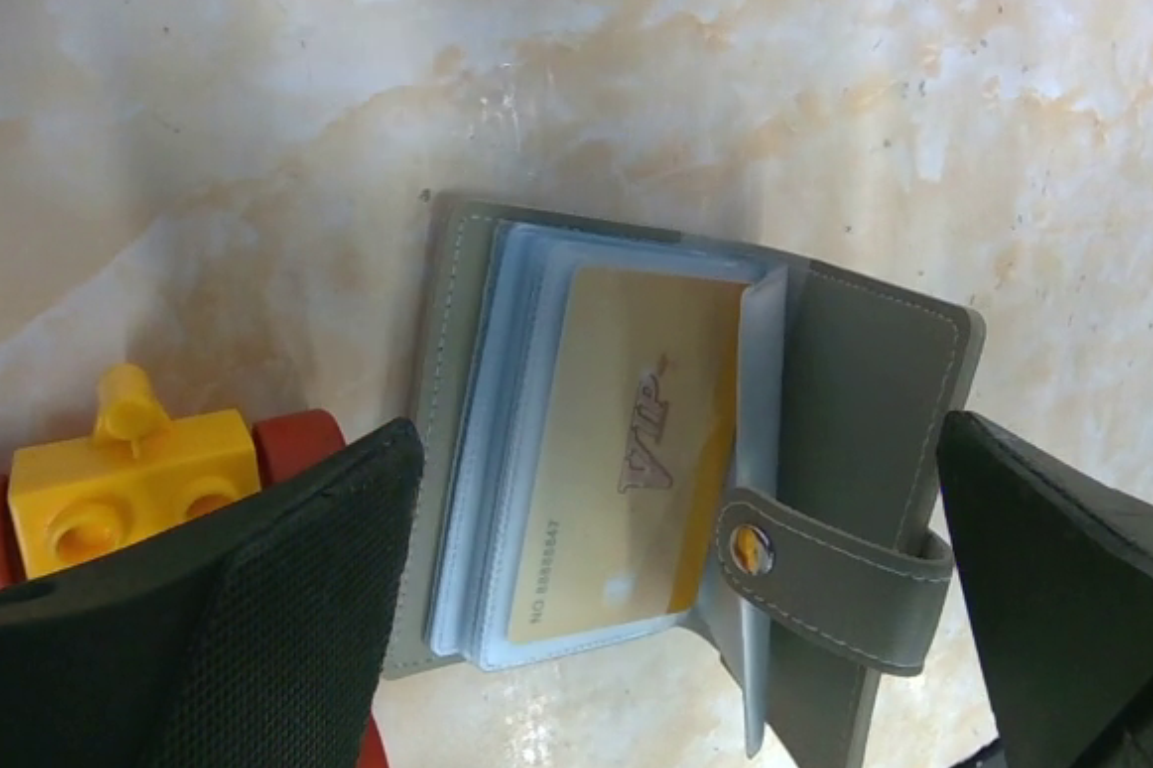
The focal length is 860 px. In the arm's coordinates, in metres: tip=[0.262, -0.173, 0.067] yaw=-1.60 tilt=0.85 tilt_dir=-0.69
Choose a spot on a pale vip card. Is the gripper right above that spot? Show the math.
Pale vip card: at (638, 433)
Where the gripper would land: (602, 392)
Error right in the image ≈ 0.008 m
Error up in the image ≈ -0.010 m
Image right, in the arm's axes = (cos(yaw), sin(yaw)) = (cos(-1.60), sin(-1.60)) = (-0.029, -1.000)
Image up, in the arm's axes = (-sin(yaw), cos(yaw)) = (1.000, -0.029)
Move = error right × image right + error up × image up = 0.008 × (-0.029, -1.000) + (-0.010) × (1.000, -0.029) = (-0.010, -0.008) m
Goal = tip + move = (0.262, -0.173) + (-0.010, -0.008) = (0.252, -0.181) m
Length of the move = √((-0.010)² + (-0.008)²) = 0.013 m
Lined up (within 0.02 m)? 0.013 < 0.02, so yes
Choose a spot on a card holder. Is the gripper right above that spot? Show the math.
Card holder: at (830, 556)
Where the gripper would land: (602, 392)
Error right in the image ≈ 0.023 m
Error up in the image ≈ -0.023 m
Image right, in the arm's axes = (cos(yaw), sin(yaw)) = (cos(-1.60), sin(-1.60)) = (-0.029, -1.000)
Image up, in the arm's axes = (-sin(yaw), cos(yaw)) = (1.000, -0.029)
Move = error right × image right + error up × image up = 0.023 × (-0.029, -1.000) + (-0.023) × (1.000, -0.029) = (-0.024, -0.022) m
Goal = tip + move = (0.262, -0.173) + (-0.024, -0.022) = (0.238, -0.195) m
Length of the move = √((-0.024)² + (-0.022)²) = 0.033 m
Lined up (within 0.02 m)? 0.033 ≥ 0.02, so no
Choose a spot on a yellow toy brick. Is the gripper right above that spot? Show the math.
Yellow toy brick: at (106, 491)
Where the gripper would land: (602, 392)
Error right in the image ≈ -0.084 m
Error up in the image ≈ 0.000 m
Image right, in the arm's axes = (cos(yaw), sin(yaw)) = (cos(-1.60), sin(-1.60)) = (-0.029, -1.000)
Image up, in the arm's axes = (-sin(yaw), cos(yaw)) = (1.000, -0.029)
Move = error right × image right + error up × image up = -0.084 × (-0.029, -1.000) + 0.000 × (1.000, -0.029) = (0.002, 0.084) m
Goal = tip + move = (0.262, -0.173) + (0.002, 0.084) = (0.264, -0.089) m
Length of the move = √(0.002² + 0.084²) = 0.084 m
Lined up (within 0.02 m)? 0.084 ≥ 0.02, so no
